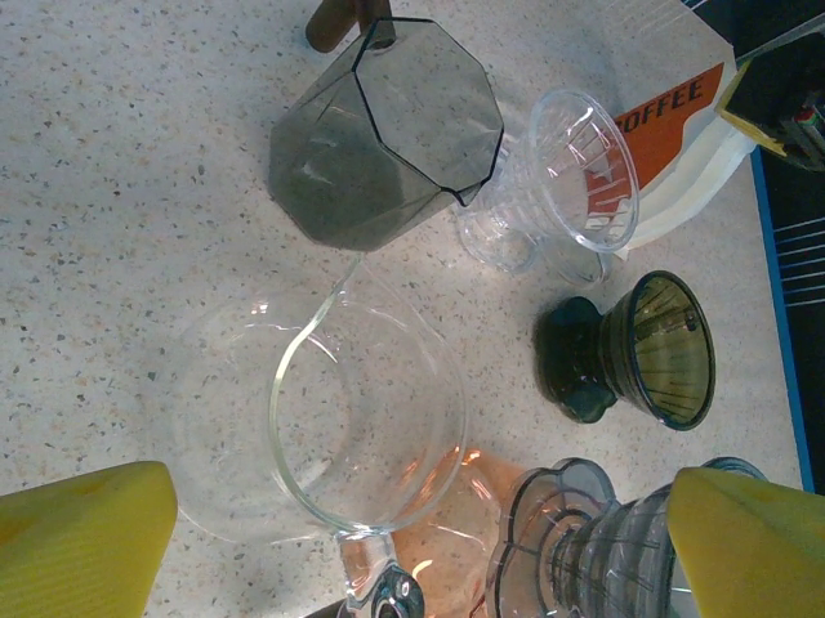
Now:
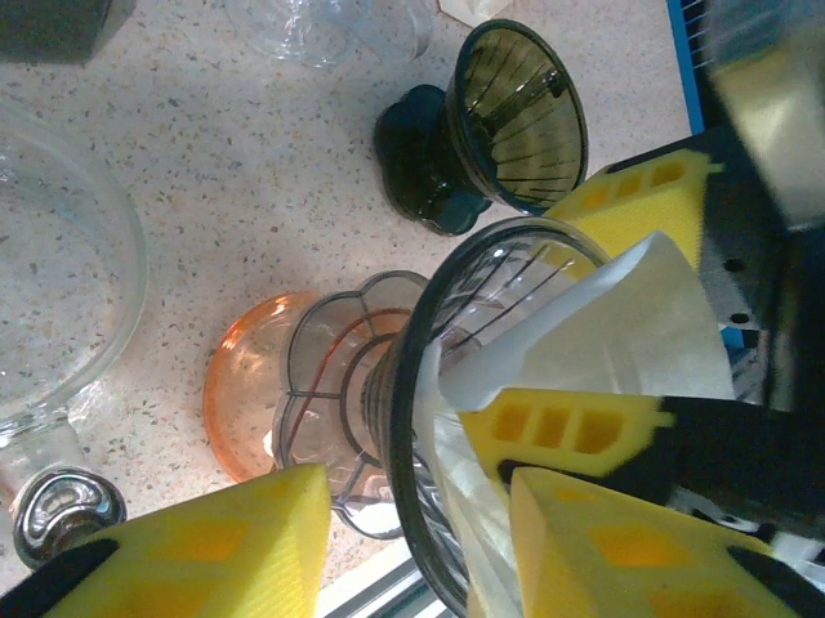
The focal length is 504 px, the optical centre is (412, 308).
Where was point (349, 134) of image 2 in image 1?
[519, 325]
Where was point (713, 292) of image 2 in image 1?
out of view
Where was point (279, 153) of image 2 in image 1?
[470, 333]
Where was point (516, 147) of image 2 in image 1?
[648, 362]
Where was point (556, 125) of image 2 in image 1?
[687, 352]
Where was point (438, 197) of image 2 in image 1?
[575, 387]
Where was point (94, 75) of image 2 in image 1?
[370, 259]
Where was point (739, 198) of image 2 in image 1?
out of view
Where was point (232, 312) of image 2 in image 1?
[416, 453]
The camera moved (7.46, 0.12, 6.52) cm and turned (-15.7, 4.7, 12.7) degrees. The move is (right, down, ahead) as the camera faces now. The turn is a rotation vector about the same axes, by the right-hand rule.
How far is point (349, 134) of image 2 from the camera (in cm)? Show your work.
Match in image 1: (519, 325)
Lens distortion: small
Corrected for the turn = (519, 325) rotated by (15.7, -4.7, -12.7) degrees = (465, 166)
Shift in x = 465 - 349 = 116 px
Pixels from centre = 465 - 412 = 53 px
Depth = (focal length * move right - pixels from centre * move ahead) / shift = (504 * 7.46 - 53 * 6.52) / 116 = (3759.84 - 345.56) / 116 = 3414.28 / 116 = 29.4 cm
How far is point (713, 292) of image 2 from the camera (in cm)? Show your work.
Match in image 1: out of view, so can't triangulate
Depth by eye: about 16.1 cm
